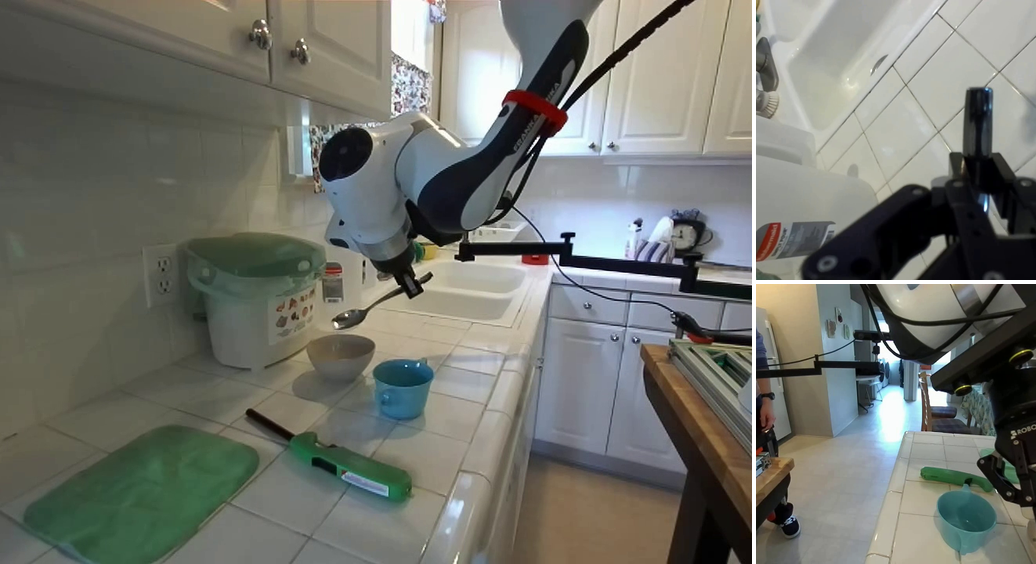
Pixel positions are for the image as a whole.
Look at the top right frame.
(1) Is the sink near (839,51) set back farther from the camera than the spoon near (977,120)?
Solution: yes
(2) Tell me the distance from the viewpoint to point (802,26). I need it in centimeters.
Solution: 90 cm
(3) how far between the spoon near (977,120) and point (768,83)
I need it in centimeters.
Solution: 77 cm
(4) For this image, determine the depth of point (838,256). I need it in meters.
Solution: 0.09 m
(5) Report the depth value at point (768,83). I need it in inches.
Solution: 32 in
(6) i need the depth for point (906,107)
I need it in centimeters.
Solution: 44 cm
